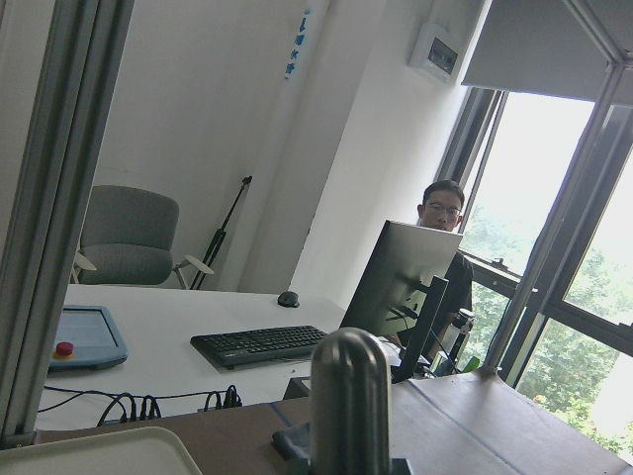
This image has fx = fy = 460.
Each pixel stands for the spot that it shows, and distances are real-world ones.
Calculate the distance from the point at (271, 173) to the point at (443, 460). 2.04m
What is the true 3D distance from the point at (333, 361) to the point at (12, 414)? 0.55m
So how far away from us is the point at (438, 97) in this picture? 2.81m
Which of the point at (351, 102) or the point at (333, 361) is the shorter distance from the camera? The point at (333, 361)
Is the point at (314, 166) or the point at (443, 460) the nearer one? The point at (443, 460)
